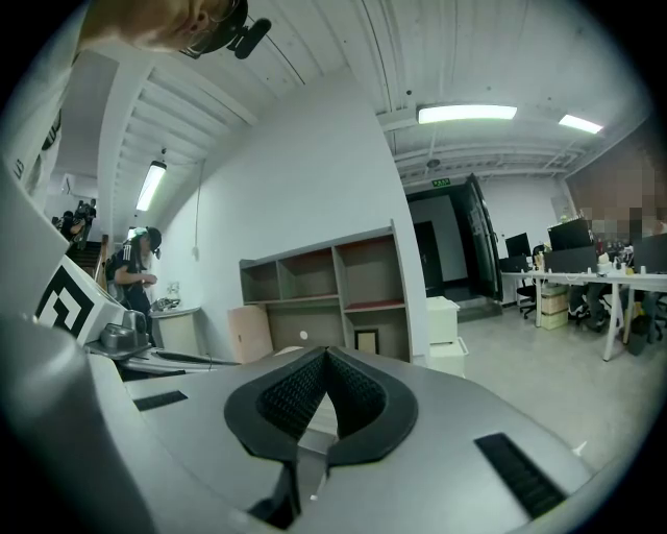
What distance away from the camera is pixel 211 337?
4.092ft

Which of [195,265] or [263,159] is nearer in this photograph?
[263,159]

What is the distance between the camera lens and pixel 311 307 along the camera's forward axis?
0.828m

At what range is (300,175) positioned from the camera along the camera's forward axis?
0.864 metres

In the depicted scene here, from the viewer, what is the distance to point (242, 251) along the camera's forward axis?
104.0 centimetres

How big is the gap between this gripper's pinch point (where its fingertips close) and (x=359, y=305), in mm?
595

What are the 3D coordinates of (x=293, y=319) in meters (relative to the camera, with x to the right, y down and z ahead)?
(-0.217, 0.305, 0.873)

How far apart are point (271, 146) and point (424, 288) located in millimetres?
1369

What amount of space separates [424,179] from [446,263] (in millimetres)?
2722

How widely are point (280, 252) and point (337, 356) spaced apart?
34.23 inches

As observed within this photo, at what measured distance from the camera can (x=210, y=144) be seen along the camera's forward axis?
4.256 feet

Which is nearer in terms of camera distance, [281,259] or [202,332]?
[281,259]

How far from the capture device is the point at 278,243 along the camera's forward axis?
91.1 centimetres

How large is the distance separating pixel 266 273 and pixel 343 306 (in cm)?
56.4

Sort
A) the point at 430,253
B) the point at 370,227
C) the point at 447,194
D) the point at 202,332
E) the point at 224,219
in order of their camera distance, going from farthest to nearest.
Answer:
the point at 430,253, the point at 447,194, the point at 202,332, the point at 224,219, the point at 370,227

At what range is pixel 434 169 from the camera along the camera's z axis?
7.776 feet

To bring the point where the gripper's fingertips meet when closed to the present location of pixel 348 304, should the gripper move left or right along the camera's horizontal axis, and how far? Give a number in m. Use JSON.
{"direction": "right", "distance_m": 0.089}

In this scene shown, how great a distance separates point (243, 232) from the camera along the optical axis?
1042mm

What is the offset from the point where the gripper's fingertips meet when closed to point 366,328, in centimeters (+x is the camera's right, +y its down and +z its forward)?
(17.8, 23.9, 60.9)

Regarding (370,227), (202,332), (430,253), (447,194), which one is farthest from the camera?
(430,253)

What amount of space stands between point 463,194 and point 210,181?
4.229 metres

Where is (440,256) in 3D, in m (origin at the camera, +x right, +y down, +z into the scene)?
(3.167, -0.321, 4.000)

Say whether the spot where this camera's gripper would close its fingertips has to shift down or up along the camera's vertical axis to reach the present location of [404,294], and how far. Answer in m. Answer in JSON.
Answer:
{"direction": "down", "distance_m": 0.049}

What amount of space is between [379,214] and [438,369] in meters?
1.010

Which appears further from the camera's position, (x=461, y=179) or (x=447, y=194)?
(x=447, y=194)

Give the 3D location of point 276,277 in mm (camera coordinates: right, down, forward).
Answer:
(-326, 65, 916)

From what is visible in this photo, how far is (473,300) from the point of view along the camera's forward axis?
2363mm
